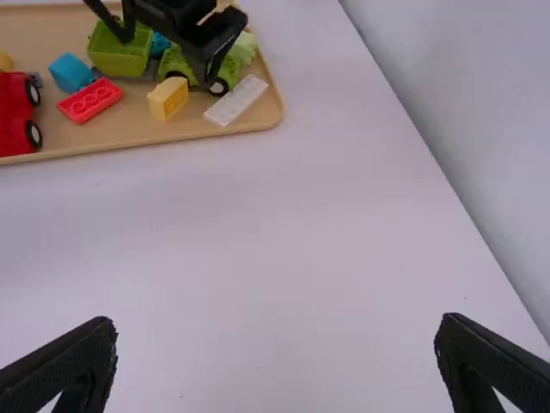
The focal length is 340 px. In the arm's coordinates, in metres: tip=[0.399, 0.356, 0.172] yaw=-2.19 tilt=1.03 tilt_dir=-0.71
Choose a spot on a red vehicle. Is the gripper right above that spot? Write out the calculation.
Red vehicle: pixel (20, 95)
Spot straight below the gripper: (241, 392)
Offset right in the image ≈ -0.240 m
Offset up in the image ≈ 0.260 m
Image right, in the arm's axes = (cos(yaw), sin(yaw)) = (cos(-2.19), sin(-2.19)) = (-0.580, -0.814)
Image up, in the arm's axes = (-sin(yaw), cos(yaw)) = (0.814, -0.580)
Move = offset right × image right + offset up × image up = -0.240 × (-0.580, -0.814) + 0.260 × (0.814, -0.580) = (0.351, 0.045) m
New position = tip + move = (0.399, 0.356) + (0.351, 0.045) = (0.750, 0.401) m
Distance to move = √(0.351² + 0.045²) = 0.354 m
Lined up (within 0.02 m)? 0.354 ≥ 0.02, so no
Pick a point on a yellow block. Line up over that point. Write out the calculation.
Yellow block: pixel (168, 96)
Spot straight below the gripper: (241, 392)
Offset right in the image ≈ -0.097 m
Offset up in the image ≈ 0.287 m
Image right, in the arm's axes = (cos(yaw), sin(yaw)) = (cos(-2.19), sin(-2.19)) = (-0.580, -0.814)
Image up, in the arm's axes = (-sin(yaw), cos(yaw)) = (0.814, -0.580)
Move = offset right × image right + offset up × image up = -0.097 × (-0.580, -0.814) + 0.287 × (0.814, -0.580) = (0.290, -0.088) m
New position = tip + move = (0.399, 0.356) + (0.290, -0.088) = (0.689, 0.268) m
Distance to move = √(0.290² + (-0.088)²) = 0.303 m
Lined up to begin with (within 0.02 m)? 0.303 ≥ 0.02, so no
